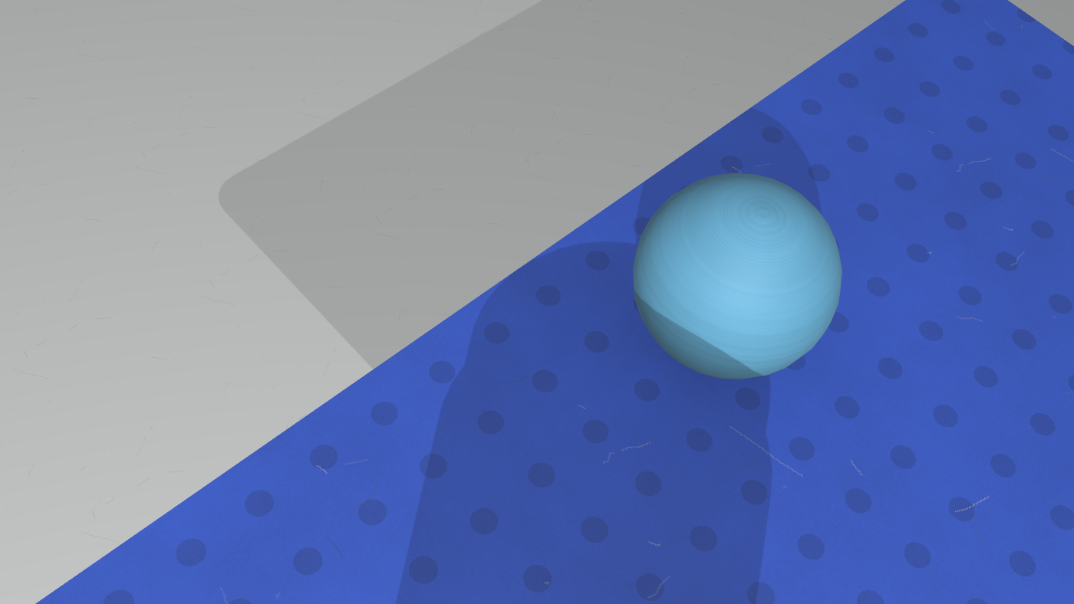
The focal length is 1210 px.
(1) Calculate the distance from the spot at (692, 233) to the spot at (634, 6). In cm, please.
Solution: 116.8 centimetres or so.
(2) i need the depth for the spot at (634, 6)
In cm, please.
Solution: Roughly 142.8 centimetres.
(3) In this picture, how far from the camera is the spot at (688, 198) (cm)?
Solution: Depth: 32.0 centimetres.
